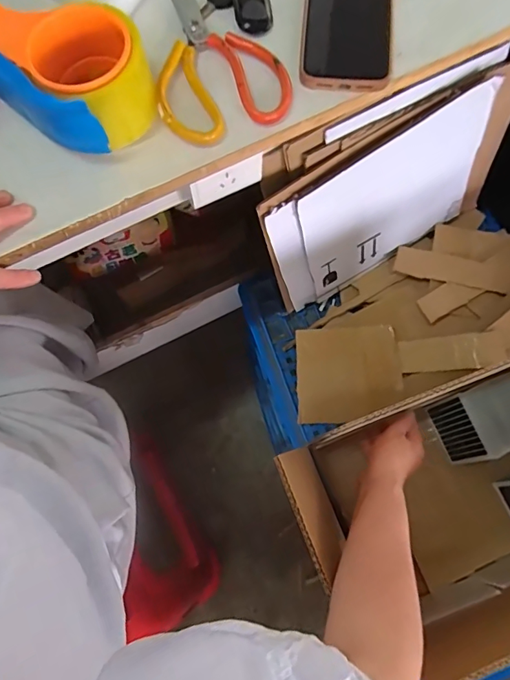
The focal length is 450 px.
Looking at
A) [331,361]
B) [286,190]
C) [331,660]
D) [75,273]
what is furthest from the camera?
[75,273]

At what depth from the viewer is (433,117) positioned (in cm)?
52.3

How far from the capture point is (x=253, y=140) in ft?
1.25

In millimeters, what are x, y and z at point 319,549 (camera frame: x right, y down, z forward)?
(62, 203, 436)

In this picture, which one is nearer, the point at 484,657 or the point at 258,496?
the point at 484,657

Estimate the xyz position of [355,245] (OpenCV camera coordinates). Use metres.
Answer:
(0.145, -0.136, 0.657)

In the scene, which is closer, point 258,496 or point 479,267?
point 479,267

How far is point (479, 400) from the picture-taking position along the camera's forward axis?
0.60 m

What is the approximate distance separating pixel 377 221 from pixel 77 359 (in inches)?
18.52

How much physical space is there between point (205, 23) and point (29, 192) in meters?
0.22

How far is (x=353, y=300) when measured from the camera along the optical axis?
2.400 feet

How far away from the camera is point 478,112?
21.57 inches

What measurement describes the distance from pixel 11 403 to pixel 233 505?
65.1 centimetres

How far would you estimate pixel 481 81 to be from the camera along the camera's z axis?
51.8 cm

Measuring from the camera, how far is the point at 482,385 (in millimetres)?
603

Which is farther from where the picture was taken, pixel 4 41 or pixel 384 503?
pixel 384 503

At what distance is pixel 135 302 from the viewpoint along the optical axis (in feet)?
3.45

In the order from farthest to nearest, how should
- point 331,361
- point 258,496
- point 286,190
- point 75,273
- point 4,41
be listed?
point 258,496
point 75,273
point 331,361
point 286,190
point 4,41

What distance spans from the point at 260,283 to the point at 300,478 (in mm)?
358

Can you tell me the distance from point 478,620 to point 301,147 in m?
0.55

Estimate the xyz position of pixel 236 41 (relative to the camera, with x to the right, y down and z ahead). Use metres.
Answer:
(-0.017, -0.259, 0.396)

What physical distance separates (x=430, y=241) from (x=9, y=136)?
60.3 centimetres

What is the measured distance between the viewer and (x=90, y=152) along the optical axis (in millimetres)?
375
